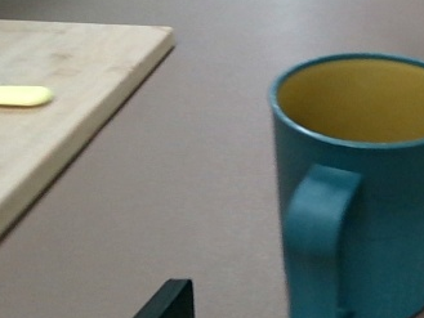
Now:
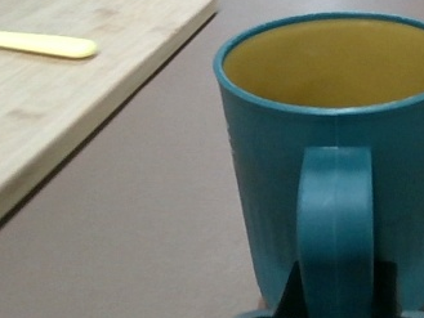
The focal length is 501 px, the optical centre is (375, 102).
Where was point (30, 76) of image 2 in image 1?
out of view
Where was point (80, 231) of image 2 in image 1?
[44, 280]
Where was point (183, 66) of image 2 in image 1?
[143, 103]
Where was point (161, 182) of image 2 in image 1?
[126, 222]
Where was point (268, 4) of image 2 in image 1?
[226, 33]
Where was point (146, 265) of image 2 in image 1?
[114, 308]
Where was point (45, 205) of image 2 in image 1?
[6, 258]
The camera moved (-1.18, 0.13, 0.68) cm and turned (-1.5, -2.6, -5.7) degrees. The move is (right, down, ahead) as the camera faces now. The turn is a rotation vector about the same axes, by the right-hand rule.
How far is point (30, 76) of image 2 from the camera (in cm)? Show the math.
Match in image 1: out of view, so can't triangulate
Depth by eye: about 30.2 cm
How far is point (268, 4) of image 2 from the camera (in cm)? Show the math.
Match in image 1: (226, 33)
Lens distortion: small
Without the rotation = (226, 33) rotated by (1.5, 2.6, 5.7) degrees = (258, 7)
Shift in x = 258 - 268 = -10 px
Pixels from centre = 258 - 375 = -117 px
Depth = (focal length * move right - pixels from centre * move ahead) / shift = (501 * (-1.18) - (-117) * 0.68) / (-10) = (-591.18 - (-79.56)) / (-10) = -511.62 / (-10) = 51.2 cm
